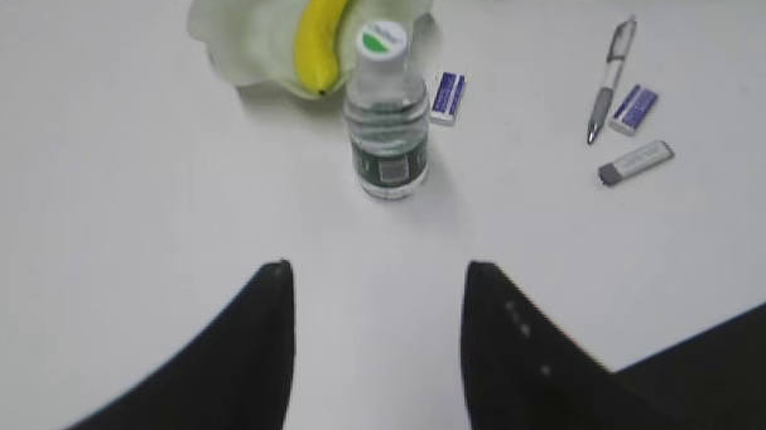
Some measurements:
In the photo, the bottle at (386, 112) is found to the right of the gripper.
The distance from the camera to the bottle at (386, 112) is 0.389 m.
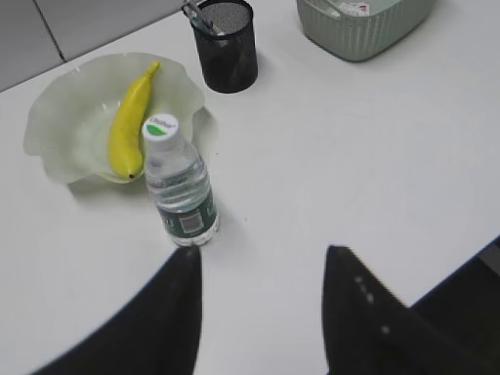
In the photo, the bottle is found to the left of the gripper.
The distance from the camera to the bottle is 0.423 m.
